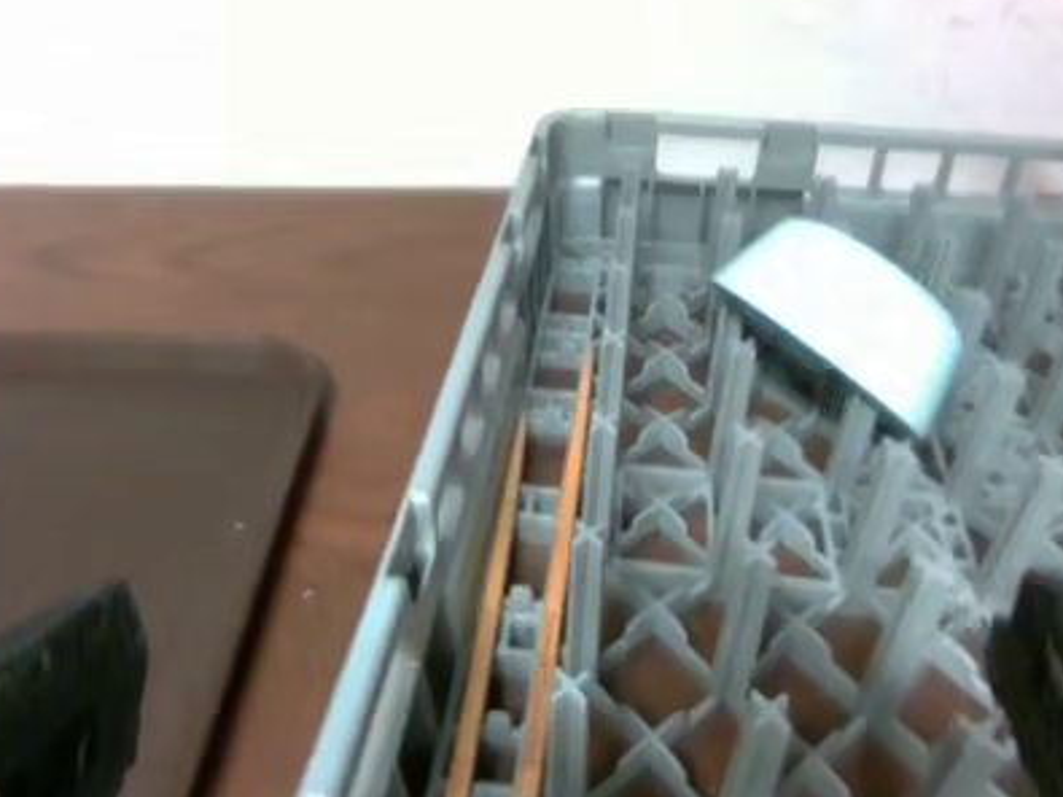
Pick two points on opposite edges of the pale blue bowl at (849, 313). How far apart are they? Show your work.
Physical size ≈ 10.1 cm
Opposite edges: (746, 246), (944, 394)
Size in the image = √((944 - 746)² + (394 - 246)²) = 247 px
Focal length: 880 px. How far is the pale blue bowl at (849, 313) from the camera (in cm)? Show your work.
Depth = focal length · physical size / size in the image = 880 · 10.1 / 247 = 36.0 cm
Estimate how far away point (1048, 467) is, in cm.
30.1
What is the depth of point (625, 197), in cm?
53.6
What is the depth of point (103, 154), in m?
0.634
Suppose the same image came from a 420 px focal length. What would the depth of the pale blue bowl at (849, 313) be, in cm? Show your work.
Depth = focal length · physical size / size in the image = 420 · 10.1 / 247 = 17.2 cm
